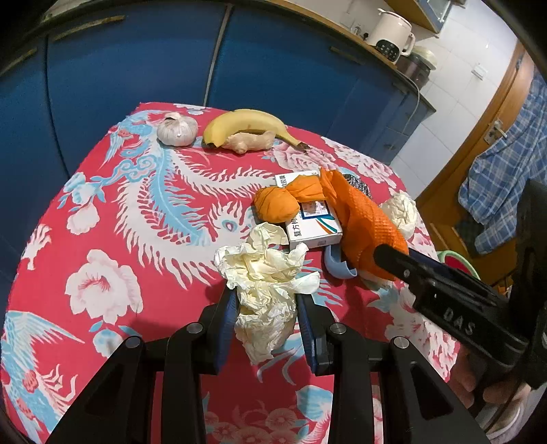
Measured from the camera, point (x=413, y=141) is 1018 mm away.
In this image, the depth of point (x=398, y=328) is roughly 179 mm.
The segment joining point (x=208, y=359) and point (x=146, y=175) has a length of 207 mm.
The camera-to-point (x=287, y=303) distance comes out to 101 mm.
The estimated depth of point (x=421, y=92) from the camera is 828 mm.
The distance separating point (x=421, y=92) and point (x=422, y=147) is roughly 377 mm.
